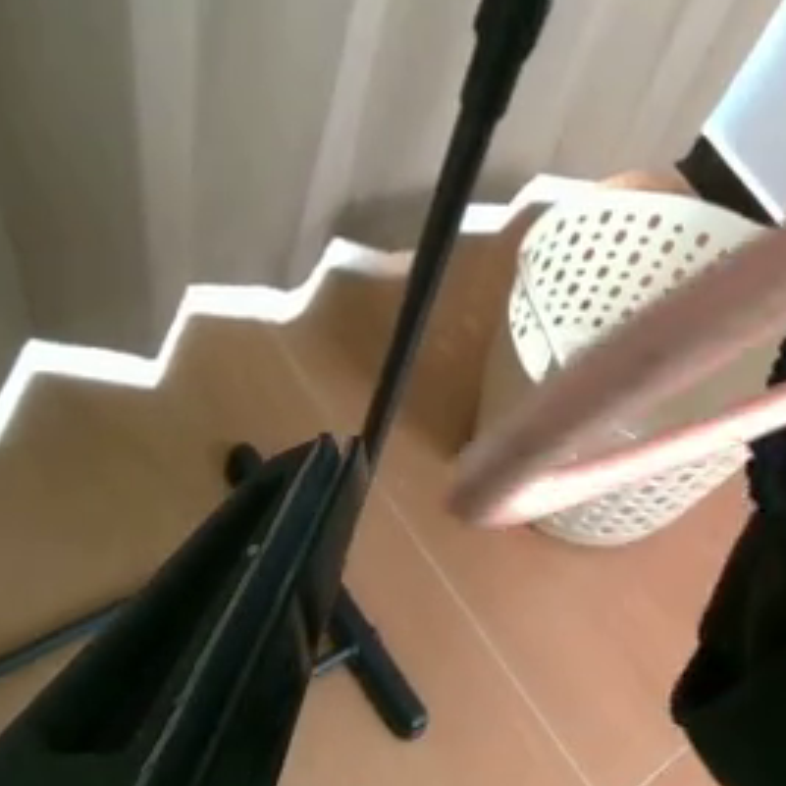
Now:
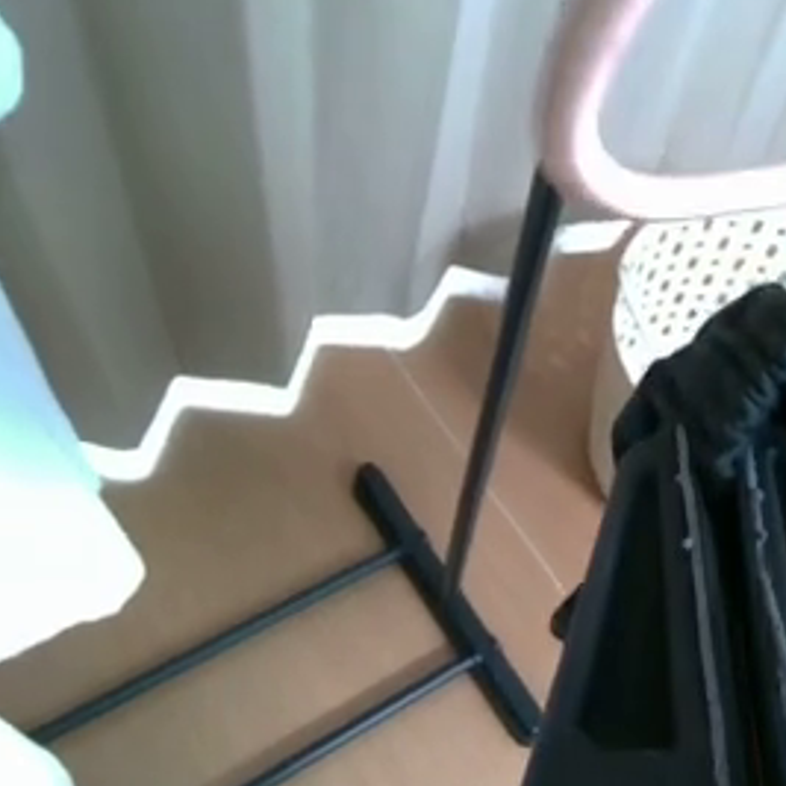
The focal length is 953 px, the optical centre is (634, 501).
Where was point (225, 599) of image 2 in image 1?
[79, 583]
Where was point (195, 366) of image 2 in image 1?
[52, 330]
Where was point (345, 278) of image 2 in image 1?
[222, 247]
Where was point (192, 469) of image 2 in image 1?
[43, 441]
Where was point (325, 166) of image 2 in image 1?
[206, 127]
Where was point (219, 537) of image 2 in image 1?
[73, 517]
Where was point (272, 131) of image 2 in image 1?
[149, 85]
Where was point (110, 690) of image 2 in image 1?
out of view
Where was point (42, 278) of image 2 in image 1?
out of view
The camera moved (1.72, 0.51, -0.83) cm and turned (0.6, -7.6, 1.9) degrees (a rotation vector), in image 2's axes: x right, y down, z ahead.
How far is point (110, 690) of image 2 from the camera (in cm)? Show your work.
Match in image 1: out of view, so can't triangulate
Estimated depth ≈ 100.1 cm
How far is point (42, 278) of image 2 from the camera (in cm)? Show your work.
Match in image 1: out of view, so can't triangulate
Estimated depth ≈ 87.7 cm
